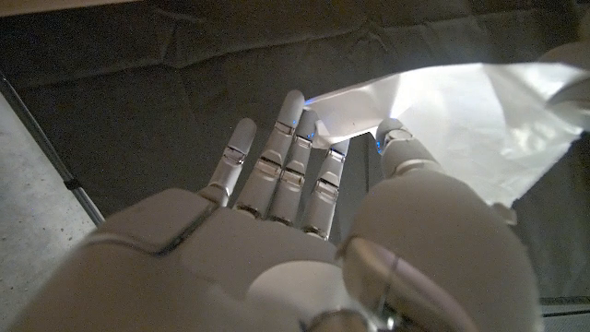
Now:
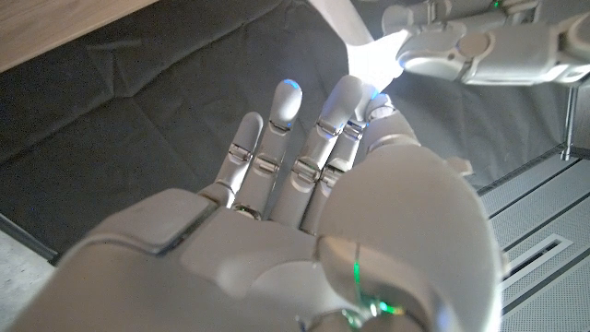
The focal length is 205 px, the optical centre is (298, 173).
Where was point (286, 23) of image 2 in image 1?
[352, 52]
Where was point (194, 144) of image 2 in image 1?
[221, 134]
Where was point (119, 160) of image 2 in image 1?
[148, 121]
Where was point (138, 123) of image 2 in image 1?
[176, 95]
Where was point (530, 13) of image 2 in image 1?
out of view
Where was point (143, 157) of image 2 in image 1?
[170, 127]
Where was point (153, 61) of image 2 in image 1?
[209, 43]
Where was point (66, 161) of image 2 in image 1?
[103, 104]
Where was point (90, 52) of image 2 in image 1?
[155, 14]
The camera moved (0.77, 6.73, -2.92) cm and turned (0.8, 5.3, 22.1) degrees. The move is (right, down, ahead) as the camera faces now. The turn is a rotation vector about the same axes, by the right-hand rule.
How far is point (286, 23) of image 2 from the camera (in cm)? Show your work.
Match in image 1: (352, 52)
Lens distortion: small, but non-square pixels can throw off triangulation
Depth ≈ 44.8 cm
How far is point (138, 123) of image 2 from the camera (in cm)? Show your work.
Match in image 1: (176, 95)
Lens distortion: small, but non-square pixels can throw off triangulation
Depth ≈ 43.7 cm
